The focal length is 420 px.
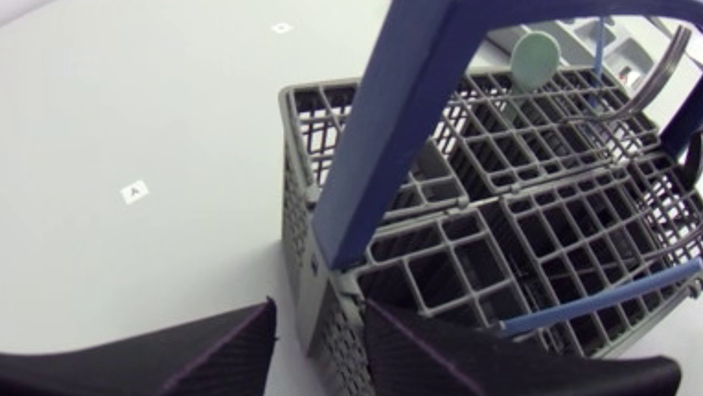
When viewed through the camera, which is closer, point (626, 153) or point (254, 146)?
point (626, 153)

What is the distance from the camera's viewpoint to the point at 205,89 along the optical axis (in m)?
0.33

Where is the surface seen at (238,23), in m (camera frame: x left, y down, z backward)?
(0.116, -0.184, -0.398)

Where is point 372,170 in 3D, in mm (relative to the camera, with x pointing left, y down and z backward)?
(-5, -6, -96)

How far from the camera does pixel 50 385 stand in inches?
1.29

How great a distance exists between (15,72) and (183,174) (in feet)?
0.84

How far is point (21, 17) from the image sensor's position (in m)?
0.37

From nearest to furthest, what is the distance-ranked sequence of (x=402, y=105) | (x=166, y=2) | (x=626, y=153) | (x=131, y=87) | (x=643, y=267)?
(x=402, y=105) → (x=643, y=267) → (x=626, y=153) → (x=131, y=87) → (x=166, y=2)

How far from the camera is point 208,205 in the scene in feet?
0.88

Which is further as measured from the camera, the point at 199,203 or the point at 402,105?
the point at 199,203

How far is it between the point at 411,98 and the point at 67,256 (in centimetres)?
25.1

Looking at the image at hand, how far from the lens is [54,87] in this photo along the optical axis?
0.31 metres

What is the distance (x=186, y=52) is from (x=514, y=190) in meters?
0.33

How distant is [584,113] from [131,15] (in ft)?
1.46

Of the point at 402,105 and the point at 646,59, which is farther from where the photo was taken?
the point at 646,59

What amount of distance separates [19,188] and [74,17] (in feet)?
0.83

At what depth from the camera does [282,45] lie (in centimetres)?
38.4

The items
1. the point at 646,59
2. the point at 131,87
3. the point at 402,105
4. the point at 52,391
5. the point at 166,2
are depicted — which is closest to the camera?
the point at 52,391

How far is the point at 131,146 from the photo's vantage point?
28.5cm

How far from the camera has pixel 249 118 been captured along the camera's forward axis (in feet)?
1.05

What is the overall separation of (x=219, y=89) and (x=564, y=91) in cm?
26.5

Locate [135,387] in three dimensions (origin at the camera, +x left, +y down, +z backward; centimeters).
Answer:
(2.5, 2.2, -4.0)

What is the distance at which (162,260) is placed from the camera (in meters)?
0.24
